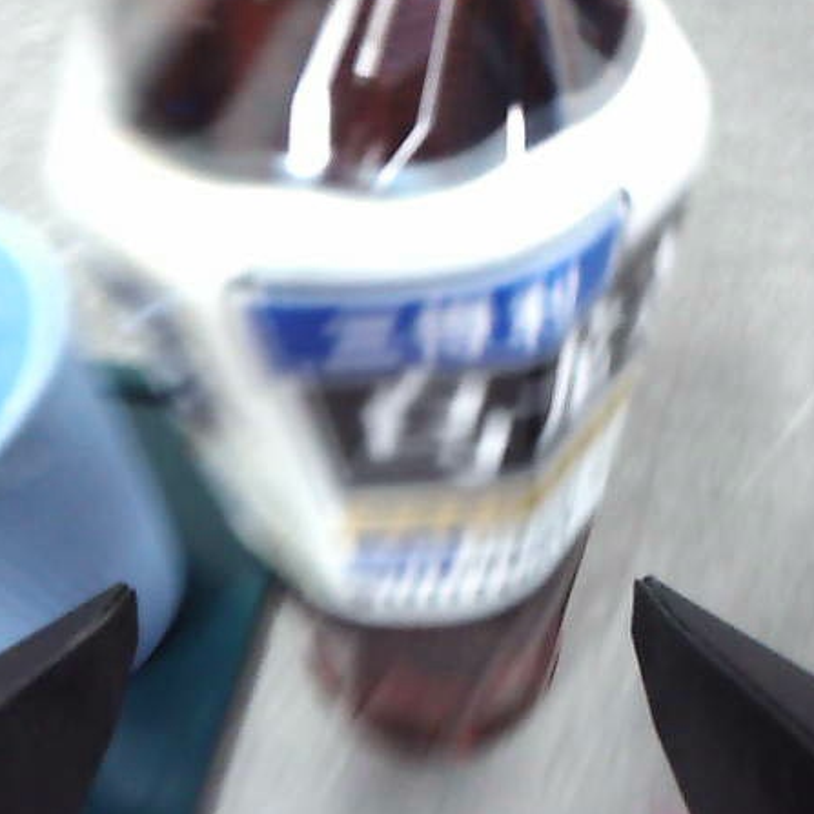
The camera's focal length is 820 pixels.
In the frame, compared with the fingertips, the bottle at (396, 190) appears higher.
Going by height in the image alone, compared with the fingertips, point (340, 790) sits lower.
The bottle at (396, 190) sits 77 millimetres from the gripper's fingertips.
